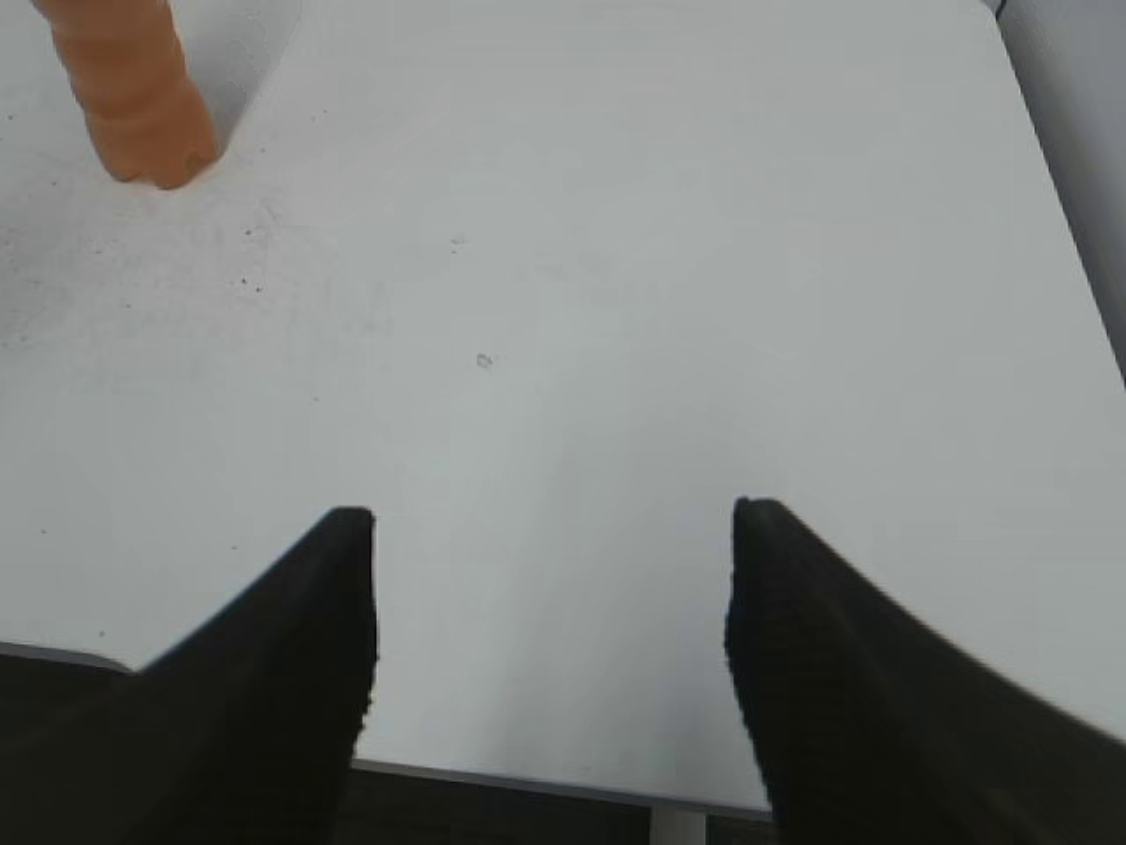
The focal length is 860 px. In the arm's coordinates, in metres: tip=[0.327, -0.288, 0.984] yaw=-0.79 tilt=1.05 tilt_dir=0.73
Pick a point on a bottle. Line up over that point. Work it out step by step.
Bottle: at (118, 44)
Going straight down, the gripper lands at: (493, 839)
Offset right in the picture ≈ -0.185 m
Offset up in the picture ≈ 0.319 m
Picture right, in the arm's axes = (cos(yaw), sin(yaw)) = (cos(-0.79), sin(-0.79)) = (0.704, -0.710)
Picture up, in the arm's axes = (-sin(yaw), cos(yaw)) = (0.710, 0.704)
Move = offset right × picture right + offset up × picture up = -0.185 × (0.704, -0.710) + 0.319 × (0.710, 0.704) = (0.096, 0.356) m
New position = tip + move = (0.327, -0.288) + (0.096, 0.356) = (0.423, 0.068) m
Distance to move = √(0.096² + 0.356²) = 0.369 m
Lined up already (within 0.02 m)? 0.369 ≥ 0.02, so no
